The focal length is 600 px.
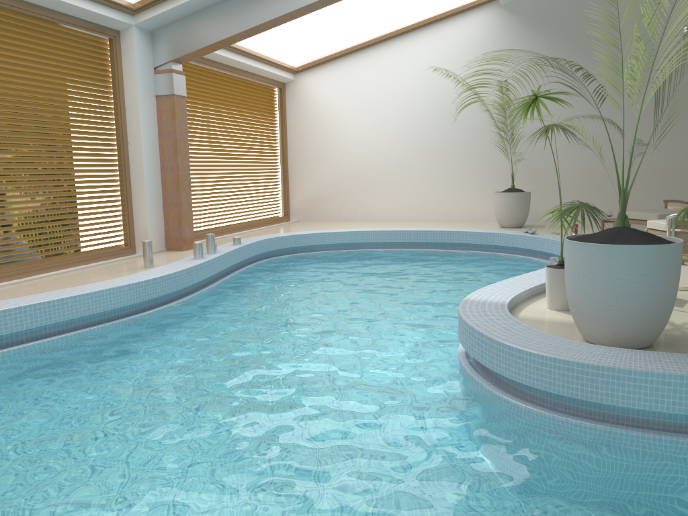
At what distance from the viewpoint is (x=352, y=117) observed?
12.6 m

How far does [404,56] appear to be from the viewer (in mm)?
12053

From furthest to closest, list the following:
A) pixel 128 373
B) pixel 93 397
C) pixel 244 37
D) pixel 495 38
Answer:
pixel 495 38 → pixel 244 37 → pixel 128 373 → pixel 93 397

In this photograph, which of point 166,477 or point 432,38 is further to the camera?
point 432,38

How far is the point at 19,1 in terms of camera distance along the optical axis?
6.44m

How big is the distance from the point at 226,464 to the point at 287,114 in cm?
1106

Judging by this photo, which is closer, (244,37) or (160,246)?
(244,37)

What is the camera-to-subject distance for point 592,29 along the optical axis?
10902 millimetres

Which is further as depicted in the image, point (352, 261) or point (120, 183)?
point (352, 261)

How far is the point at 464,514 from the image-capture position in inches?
92.3

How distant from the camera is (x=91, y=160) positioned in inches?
309

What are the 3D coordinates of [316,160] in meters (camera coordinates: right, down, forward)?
(-0.59, -2.11, 12.98)

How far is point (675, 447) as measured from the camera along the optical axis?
2.86 metres

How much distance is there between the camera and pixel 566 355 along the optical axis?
3224 mm

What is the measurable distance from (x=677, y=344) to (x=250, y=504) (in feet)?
8.99

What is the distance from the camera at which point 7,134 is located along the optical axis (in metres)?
6.65

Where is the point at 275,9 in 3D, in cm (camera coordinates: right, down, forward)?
(-87, -317, 760)

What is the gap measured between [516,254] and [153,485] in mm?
7603

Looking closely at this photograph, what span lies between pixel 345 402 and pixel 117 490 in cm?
136

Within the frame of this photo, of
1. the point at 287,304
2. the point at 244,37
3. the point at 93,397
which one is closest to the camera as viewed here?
the point at 93,397

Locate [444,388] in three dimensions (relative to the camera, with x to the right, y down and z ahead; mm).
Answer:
(625, 809, 3708)

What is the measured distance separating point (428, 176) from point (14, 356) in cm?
912

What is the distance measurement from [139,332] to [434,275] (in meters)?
3.86
